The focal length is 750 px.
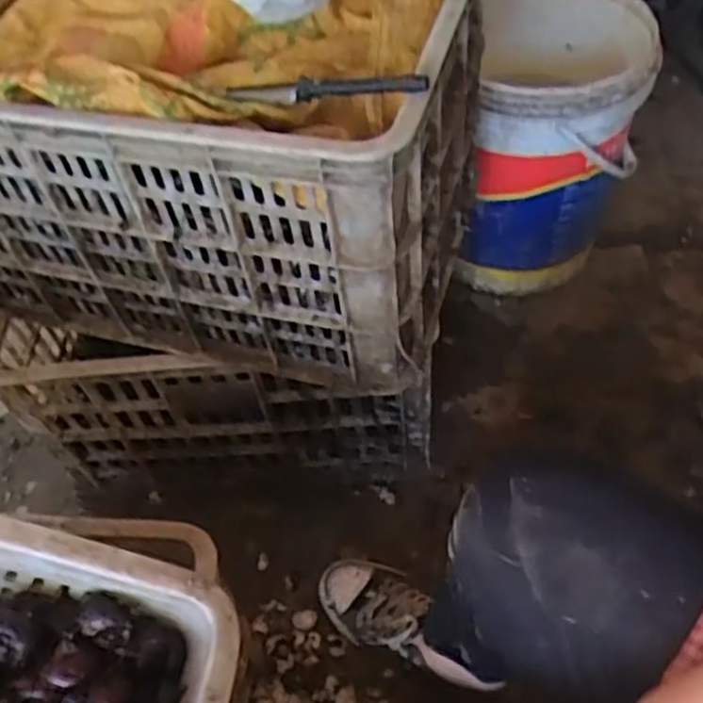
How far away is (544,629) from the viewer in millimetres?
466

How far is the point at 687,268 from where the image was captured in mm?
1204

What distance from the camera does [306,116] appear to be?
0.55 metres

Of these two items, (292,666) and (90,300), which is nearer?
(90,300)

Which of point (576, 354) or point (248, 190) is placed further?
point (576, 354)

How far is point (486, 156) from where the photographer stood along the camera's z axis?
38.93 inches

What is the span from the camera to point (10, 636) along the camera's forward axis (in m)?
0.47

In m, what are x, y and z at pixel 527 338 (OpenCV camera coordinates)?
(0.268, -0.019, 1.148)

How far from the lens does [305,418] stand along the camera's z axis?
0.88 meters

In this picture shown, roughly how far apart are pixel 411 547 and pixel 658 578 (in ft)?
1.75

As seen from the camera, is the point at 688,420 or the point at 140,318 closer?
the point at 140,318

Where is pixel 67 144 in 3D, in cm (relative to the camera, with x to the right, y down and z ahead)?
(-21.2, -15.5, 56.3)

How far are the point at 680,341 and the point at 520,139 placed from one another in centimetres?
40.9

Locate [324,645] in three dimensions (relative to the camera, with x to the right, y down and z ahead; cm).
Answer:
(-3.1, 34.5, 88.2)

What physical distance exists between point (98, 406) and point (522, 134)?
61.2 centimetres

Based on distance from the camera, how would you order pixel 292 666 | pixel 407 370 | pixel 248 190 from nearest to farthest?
pixel 248 190, pixel 407 370, pixel 292 666

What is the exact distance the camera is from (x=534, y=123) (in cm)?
92.9

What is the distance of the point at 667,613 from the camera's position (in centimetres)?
43.6

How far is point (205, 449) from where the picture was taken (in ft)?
3.06

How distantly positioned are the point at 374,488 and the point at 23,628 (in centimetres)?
56.3

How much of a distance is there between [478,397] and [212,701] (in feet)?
2.21

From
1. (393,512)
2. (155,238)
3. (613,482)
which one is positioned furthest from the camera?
(393,512)

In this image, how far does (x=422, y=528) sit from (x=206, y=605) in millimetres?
512
